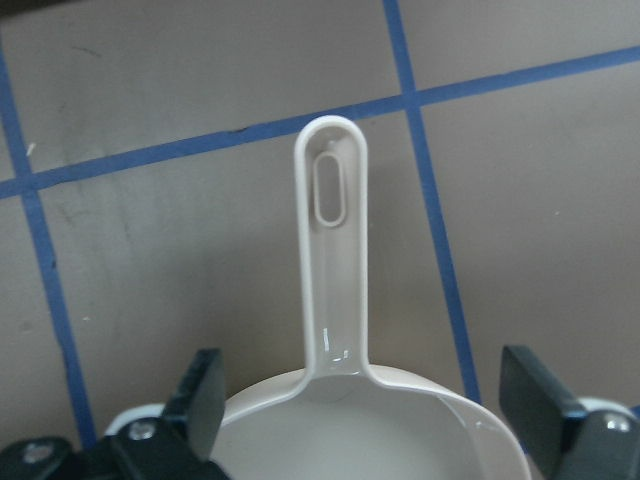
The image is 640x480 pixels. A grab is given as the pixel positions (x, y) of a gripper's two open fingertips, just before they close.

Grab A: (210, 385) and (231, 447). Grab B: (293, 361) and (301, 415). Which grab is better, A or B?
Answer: B

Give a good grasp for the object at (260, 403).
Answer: [[257, 356], [291, 433]]

